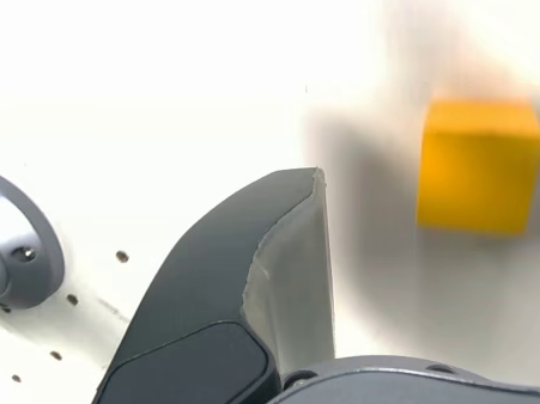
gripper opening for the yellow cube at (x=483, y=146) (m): 0.04
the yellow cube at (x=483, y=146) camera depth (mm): 163
